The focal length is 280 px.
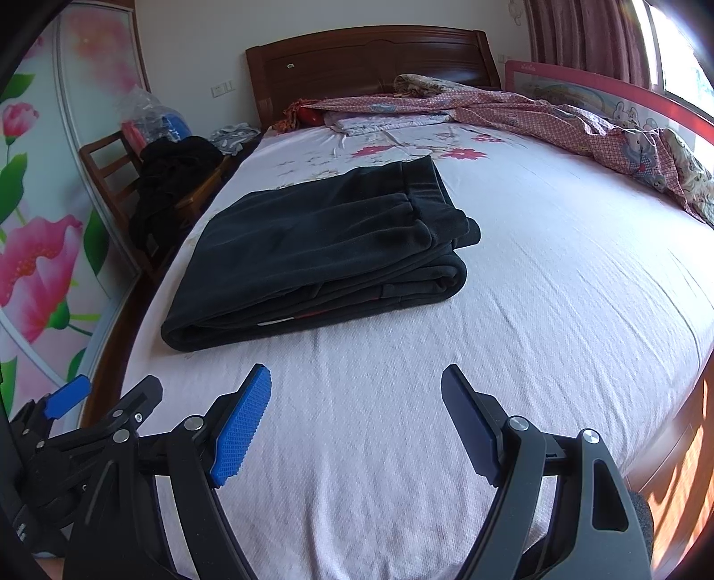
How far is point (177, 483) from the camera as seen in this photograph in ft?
0.149

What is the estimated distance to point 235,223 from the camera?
0.278m

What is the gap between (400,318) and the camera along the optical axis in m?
0.224

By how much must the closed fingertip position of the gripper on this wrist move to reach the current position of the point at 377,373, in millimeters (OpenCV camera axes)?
(13, 16, 62)

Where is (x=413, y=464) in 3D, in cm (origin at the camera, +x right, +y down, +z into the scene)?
(3.3, 9.9, 14.3)

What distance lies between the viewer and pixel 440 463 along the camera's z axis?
5.52 inches

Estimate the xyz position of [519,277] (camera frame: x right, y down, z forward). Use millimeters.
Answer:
(156, -21, 234)

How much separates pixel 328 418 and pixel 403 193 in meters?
0.220

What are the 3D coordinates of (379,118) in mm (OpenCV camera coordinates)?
(94, -764, 979)

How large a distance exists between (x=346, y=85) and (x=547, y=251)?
5.884 feet

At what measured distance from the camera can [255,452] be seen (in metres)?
0.157

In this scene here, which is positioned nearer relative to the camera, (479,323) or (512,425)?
(512,425)

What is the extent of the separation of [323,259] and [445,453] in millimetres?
158

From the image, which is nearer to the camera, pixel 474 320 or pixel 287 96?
pixel 474 320

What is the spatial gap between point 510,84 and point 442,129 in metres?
1.420

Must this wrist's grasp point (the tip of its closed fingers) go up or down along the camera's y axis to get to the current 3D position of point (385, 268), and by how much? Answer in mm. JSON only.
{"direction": "up", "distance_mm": 60}

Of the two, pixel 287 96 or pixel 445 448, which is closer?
pixel 445 448

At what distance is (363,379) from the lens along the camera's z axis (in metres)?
0.189

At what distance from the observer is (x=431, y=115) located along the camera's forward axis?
0.918m

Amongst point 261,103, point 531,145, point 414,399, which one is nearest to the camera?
point 414,399

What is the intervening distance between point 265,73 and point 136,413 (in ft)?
6.420

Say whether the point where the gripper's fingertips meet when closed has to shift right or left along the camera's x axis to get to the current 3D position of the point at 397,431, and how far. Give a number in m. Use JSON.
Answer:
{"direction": "right", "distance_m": 0.024}

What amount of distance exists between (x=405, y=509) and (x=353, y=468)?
0.137ft

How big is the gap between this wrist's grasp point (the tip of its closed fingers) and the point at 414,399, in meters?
0.065

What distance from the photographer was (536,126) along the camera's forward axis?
631 mm

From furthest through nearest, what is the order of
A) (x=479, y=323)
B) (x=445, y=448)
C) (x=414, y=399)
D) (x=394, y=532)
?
(x=479, y=323) > (x=414, y=399) > (x=445, y=448) > (x=394, y=532)

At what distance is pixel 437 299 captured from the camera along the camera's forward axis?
0.745 feet
